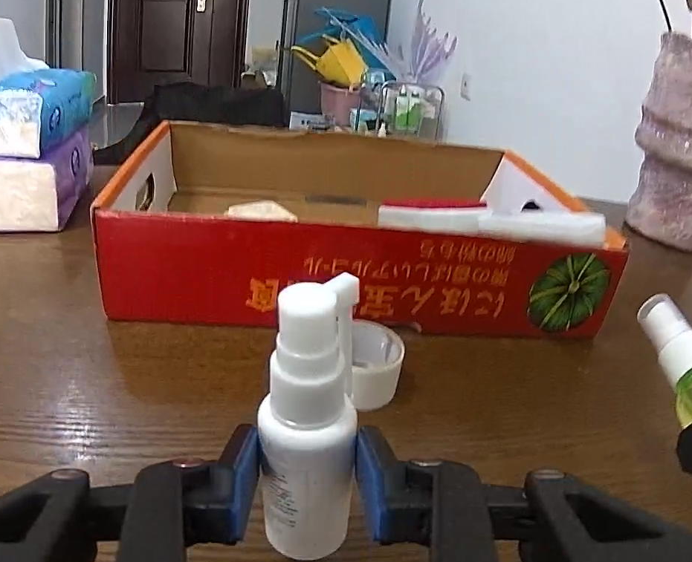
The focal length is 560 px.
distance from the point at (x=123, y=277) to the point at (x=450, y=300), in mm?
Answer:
188 mm
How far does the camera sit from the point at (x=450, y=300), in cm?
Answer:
32.5 cm
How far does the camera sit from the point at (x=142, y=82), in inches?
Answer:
166.6 in
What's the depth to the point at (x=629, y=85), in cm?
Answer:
100.5 cm
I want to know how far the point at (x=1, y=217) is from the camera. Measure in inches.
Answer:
15.2 in
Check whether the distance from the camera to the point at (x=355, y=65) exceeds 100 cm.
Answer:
yes
